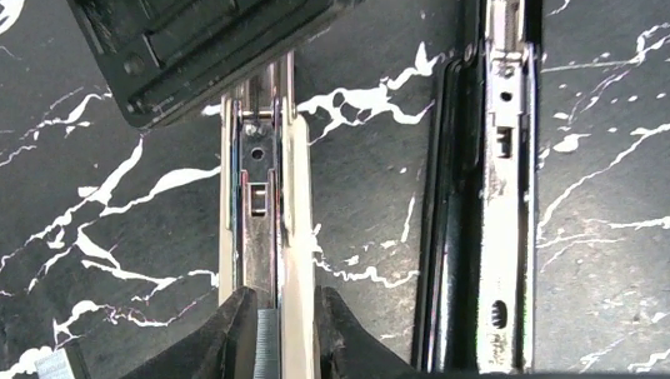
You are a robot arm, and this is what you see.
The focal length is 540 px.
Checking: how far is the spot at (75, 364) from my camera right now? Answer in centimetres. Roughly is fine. 19
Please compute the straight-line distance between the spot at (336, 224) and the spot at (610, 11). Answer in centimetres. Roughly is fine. 13
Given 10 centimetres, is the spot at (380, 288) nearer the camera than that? No
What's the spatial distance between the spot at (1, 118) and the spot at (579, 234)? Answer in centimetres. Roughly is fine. 23
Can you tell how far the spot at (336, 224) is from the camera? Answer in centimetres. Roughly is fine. 20
